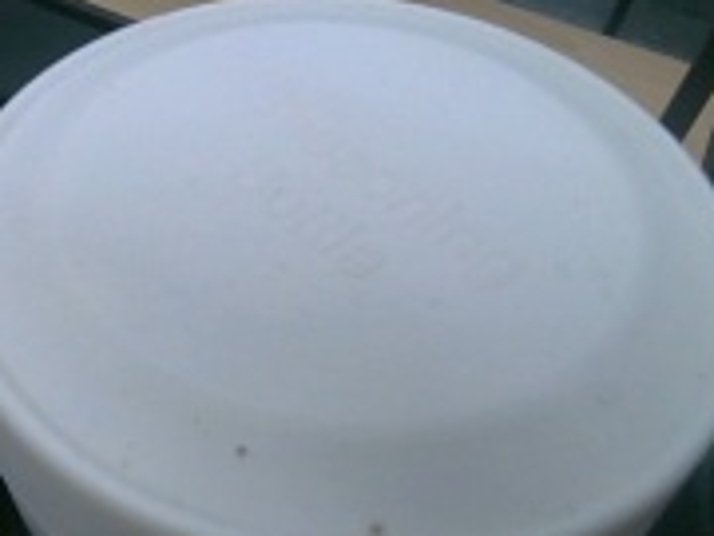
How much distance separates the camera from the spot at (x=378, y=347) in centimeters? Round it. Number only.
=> 6
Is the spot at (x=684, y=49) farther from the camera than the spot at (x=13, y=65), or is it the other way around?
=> spot at (x=684, y=49)
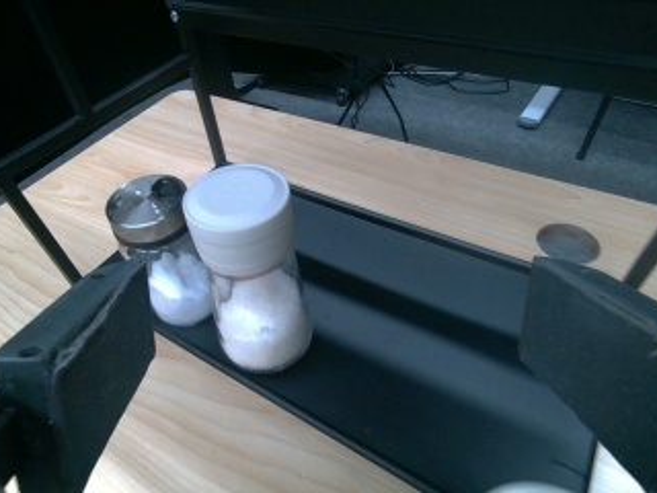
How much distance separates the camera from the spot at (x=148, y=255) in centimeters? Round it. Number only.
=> 27
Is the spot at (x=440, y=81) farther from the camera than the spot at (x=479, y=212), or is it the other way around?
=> spot at (x=440, y=81)
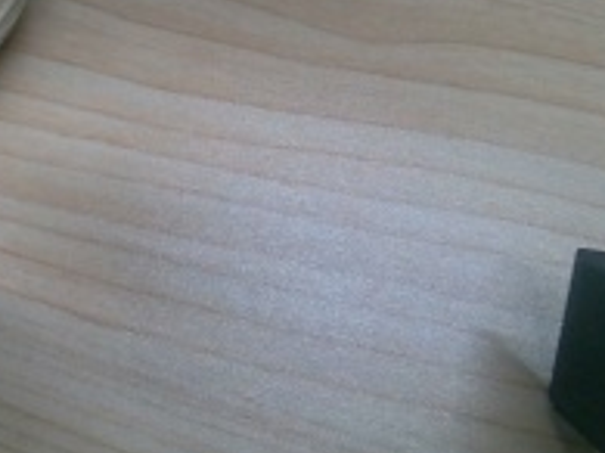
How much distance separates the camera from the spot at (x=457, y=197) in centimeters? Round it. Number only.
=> 14
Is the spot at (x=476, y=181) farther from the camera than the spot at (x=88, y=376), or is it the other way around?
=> spot at (x=476, y=181)
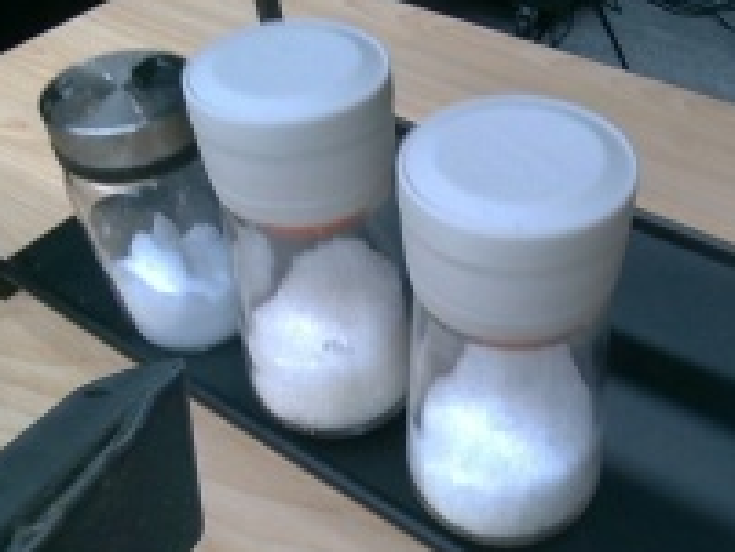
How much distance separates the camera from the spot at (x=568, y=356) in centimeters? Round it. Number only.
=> 19
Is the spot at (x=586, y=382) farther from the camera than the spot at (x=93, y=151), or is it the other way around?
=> spot at (x=93, y=151)
